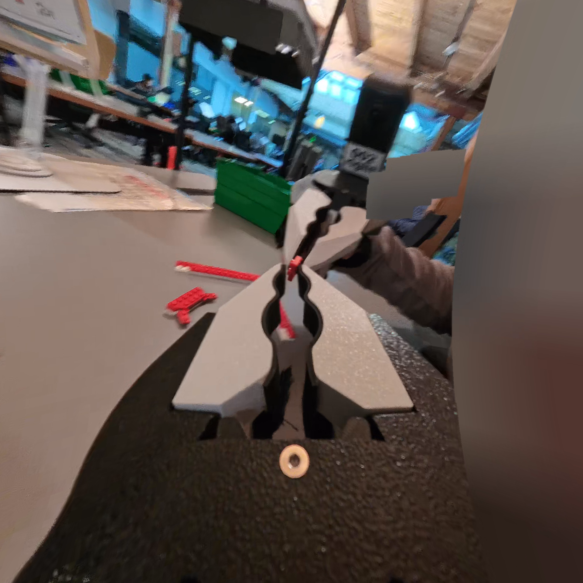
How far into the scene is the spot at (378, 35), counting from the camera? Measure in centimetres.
461.5 cm.
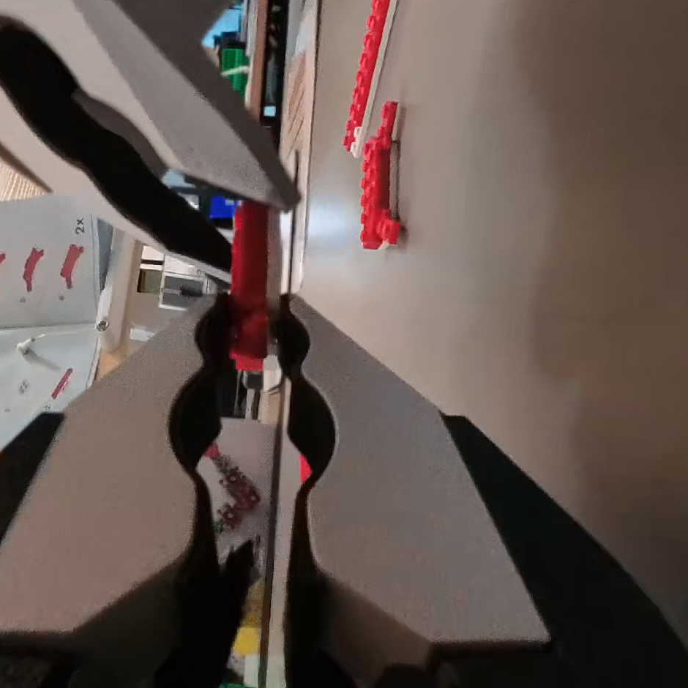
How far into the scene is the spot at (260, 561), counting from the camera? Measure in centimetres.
54.1 cm.
